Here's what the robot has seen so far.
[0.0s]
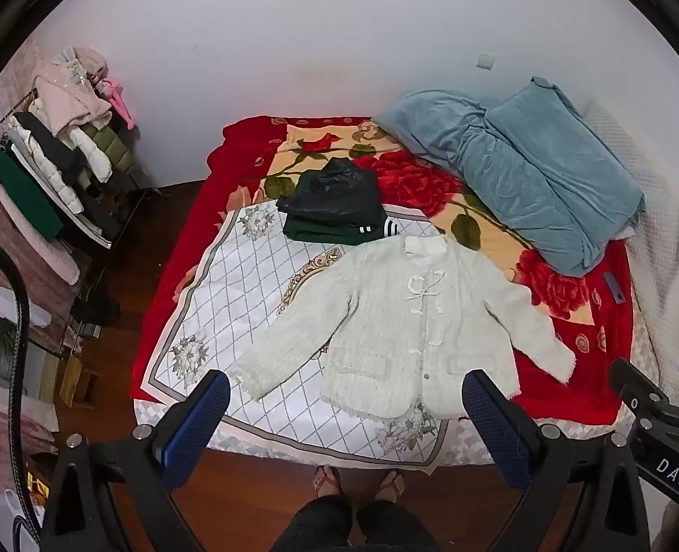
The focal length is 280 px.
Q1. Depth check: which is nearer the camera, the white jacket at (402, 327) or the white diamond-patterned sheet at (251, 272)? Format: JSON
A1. {"result": "white jacket"}

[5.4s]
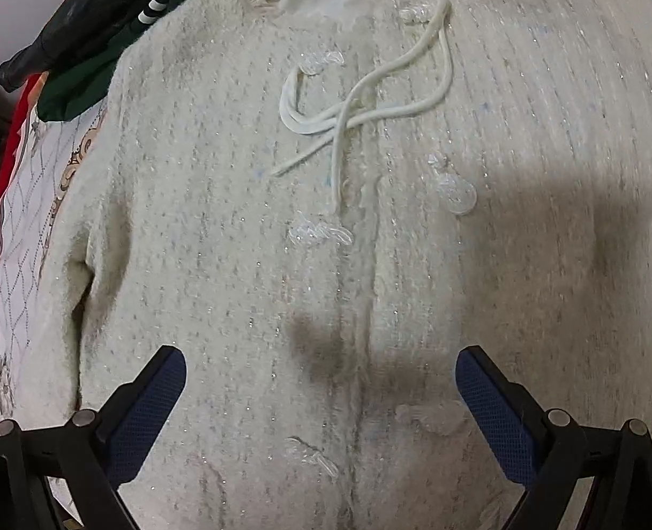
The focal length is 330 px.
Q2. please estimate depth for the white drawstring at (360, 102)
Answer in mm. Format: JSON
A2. {"result_mm": 160}

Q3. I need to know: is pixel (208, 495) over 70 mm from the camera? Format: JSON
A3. {"result": true}

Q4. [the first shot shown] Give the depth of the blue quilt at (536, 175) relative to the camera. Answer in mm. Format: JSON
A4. {"result_mm": 769}

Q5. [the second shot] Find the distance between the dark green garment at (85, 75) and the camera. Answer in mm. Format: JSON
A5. {"result_mm": 259}

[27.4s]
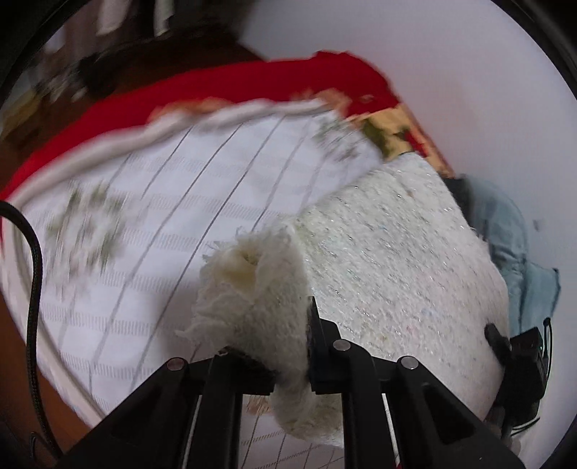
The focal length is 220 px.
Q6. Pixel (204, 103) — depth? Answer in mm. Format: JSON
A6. {"result_mm": 325}

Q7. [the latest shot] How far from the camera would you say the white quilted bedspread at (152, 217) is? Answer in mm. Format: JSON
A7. {"result_mm": 252}

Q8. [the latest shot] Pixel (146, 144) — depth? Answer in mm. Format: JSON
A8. {"result_mm": 257}

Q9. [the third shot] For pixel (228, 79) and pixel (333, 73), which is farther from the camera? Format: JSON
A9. {"result": "pixel (333, 73)"}

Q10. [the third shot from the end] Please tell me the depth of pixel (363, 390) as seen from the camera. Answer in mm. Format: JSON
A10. {"result_mm": 615}

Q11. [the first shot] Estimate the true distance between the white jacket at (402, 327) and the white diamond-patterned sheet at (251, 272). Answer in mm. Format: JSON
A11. {"result_mm": 472}

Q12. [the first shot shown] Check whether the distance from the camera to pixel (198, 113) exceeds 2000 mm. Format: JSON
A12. {"result": false}

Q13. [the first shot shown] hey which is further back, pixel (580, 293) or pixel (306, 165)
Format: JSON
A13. {"result": "pixel (306, 165)"}

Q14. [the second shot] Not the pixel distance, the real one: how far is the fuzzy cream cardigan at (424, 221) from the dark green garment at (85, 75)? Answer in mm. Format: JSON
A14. {"result_mm": 401}

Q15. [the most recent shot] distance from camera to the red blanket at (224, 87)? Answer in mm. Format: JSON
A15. {"result_mm": 360}

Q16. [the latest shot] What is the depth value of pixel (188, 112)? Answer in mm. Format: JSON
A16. {"result_mm": 301}

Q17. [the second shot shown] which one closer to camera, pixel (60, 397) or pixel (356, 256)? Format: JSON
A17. {"result": "pixel (356, 256)"}

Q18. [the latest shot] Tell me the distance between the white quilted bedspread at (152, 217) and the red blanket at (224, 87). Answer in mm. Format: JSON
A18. {"result_mm": 315}

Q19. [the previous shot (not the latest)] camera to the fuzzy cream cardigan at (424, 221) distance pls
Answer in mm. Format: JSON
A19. {"result_mm": 142}

